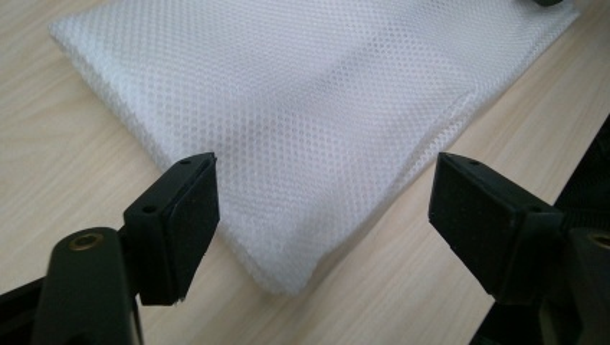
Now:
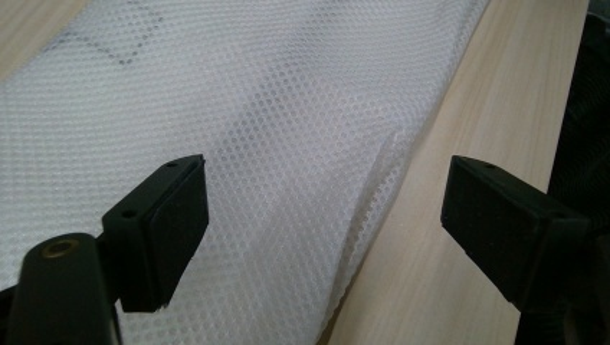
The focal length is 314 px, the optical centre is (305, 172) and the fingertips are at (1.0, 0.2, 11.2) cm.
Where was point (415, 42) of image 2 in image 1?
[497, 42]
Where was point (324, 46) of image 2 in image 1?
[431, 22]
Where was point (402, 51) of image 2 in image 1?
[486, 44]
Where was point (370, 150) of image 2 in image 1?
[447, 98]
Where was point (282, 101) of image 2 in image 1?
[392, 48]
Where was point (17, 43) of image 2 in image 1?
out of view
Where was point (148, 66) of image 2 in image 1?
out of view
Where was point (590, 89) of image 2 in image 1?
out of view
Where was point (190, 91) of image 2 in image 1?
[324, 21]
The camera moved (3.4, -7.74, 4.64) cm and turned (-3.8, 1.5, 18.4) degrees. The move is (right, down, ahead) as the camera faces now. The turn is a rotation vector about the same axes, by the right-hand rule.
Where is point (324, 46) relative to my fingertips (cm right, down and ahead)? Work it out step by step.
Same point in image 1: (431, 22)
Lens distortion: small
Without the rotation = (431, 22) rotated by (3.8, -1.5, -18.4) degrees = (368, -35)
Parallax in y = -35 - 46 = -81 px
Pixels from centre = -35 - 172 = -207 px
Depth = (focal length * move down - pixels from centre * move ahead) / parallax = (314 * (-7.74) - (-207) * 4.64) / (-81) = (-2430.36 - (-960.48)) / (-81) = -1469.88 / (-81) = 18.1 cm
Right of the camera = (x - centre x) * depth / focal length = (324 - 305) * 18.1 / 314 = 1.1 cm
Down from the camera = (y - centre y) * depth / focal length = (46 - 172) * 18.1 / 314 = -7.3 cm
From the fingertips = (right, down, depth) - fingertips = (1.1, -7.3, 18.1) - (1.0, 0.2, 11.2) = (0.1, -7.5, 6.9) cm
Is that point where the fingertips would close? no
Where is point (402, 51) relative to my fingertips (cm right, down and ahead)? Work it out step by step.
Same point in image 1: (486, 44)
Lens distortion: small
Without the rotation = (486, 44) rotated by (3.8, -1.5, -18.4) degrees = (428, -30)
Parallax in y = -30 - 51 = -81 px
Pixels from centre = -30 - 172 = -202 px
Depth = (focal length * move down - pixels from centre * move ahead) / parallax = (314 * (-7.74) - (-202) * 4.64) / (-81) = (-2430.36 - (-937.28)) / (-81) = -1493.08 / (-81) = 18.4 cm
Right of the camera = (x - centre x) * depth / focal length = (402 - 305) * 18.4 / 314 = 5.7 cm
Down from the camera = (y - centre y) * depth / focal length = (51 - 172) * 18.4 / 314 = -7.1 cm
From the fingertips = (right, down, depth) - fingertips = (5.7, -7.1, 18.4) - (1.0, 0.2, 11.2) = (4.7, -7.3, 7.2) cm
Is that point where the fingertips would close? no
